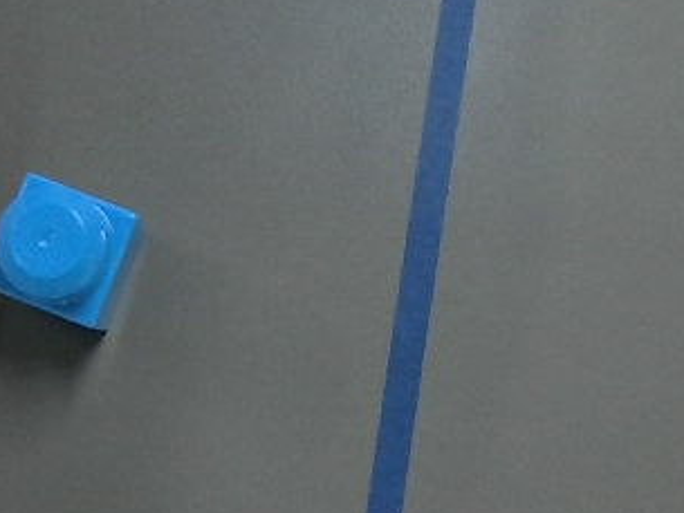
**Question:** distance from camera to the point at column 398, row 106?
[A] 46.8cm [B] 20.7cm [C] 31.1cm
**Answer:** C

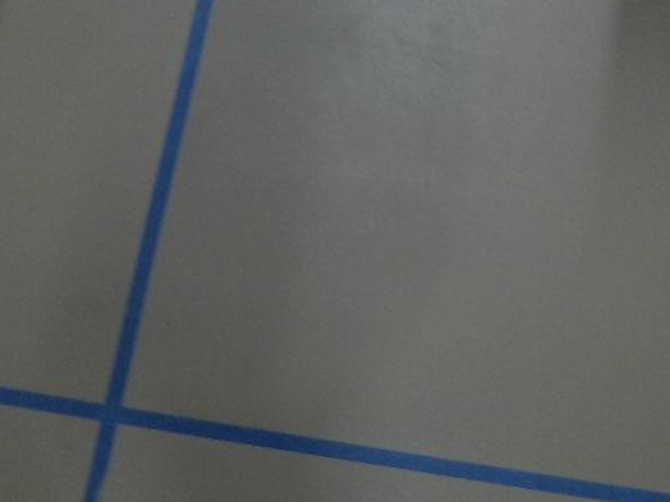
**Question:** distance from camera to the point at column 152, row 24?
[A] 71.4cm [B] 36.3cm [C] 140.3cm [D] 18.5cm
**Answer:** B

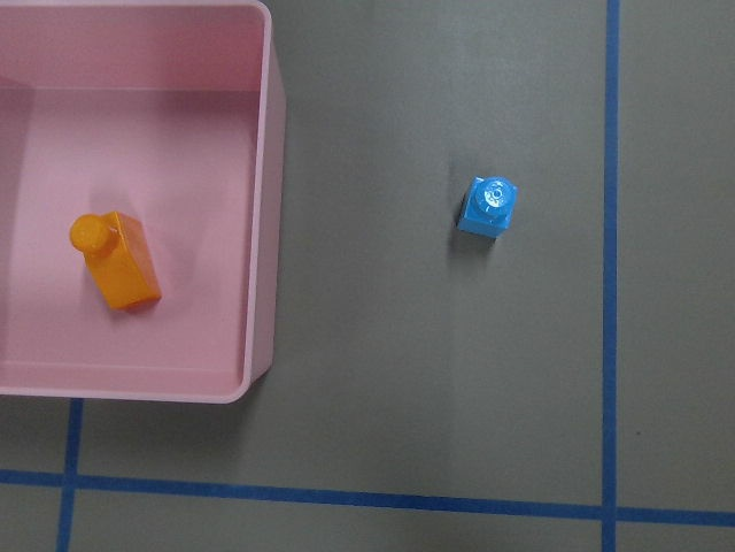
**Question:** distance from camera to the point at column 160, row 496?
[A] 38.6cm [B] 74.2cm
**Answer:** A

